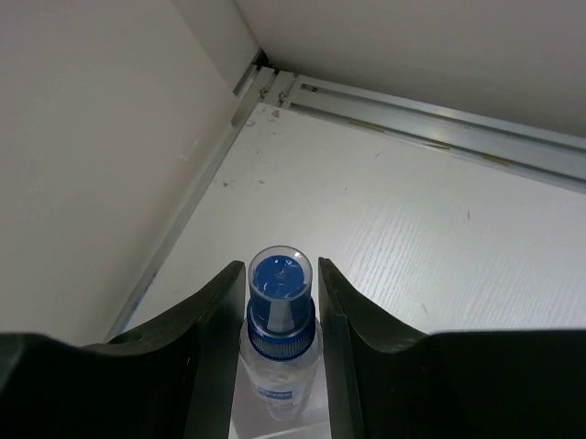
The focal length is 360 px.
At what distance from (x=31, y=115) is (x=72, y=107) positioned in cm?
3.2

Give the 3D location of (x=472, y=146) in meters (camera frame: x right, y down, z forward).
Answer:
(0.176, -0.072, 0.352)

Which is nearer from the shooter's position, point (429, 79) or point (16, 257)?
point (16, 257)

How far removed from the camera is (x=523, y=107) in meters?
0.348

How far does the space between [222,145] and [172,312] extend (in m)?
0.379

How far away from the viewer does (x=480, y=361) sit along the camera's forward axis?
3.1 cm

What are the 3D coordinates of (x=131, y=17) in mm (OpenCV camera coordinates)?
(-138, -172, 308)

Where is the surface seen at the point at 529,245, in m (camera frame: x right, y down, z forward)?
(0.197, 0.021, 0.297)

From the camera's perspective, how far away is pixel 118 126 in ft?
1.095

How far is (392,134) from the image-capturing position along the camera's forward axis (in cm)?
38.7

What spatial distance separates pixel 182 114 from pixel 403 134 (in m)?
0.238

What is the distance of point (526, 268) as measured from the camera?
0.292 m

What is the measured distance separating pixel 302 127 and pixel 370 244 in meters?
0.160

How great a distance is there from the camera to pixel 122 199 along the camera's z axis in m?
0.364

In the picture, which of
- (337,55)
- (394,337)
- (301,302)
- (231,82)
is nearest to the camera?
(394,337)

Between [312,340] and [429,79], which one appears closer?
[312,340]

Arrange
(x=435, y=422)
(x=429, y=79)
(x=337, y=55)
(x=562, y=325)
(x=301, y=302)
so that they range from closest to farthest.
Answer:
(x=435, y=422), (x=301, y=302), (x=562, y=325), (x=429, y=79), (x=337, y=55)

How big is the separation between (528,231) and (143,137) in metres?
0.364

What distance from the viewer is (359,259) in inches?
13.36

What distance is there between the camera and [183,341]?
0.235 feet

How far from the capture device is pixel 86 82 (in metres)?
0.295

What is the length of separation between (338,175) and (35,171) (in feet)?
0.881

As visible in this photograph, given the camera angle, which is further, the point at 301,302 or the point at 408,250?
the point at 408,250
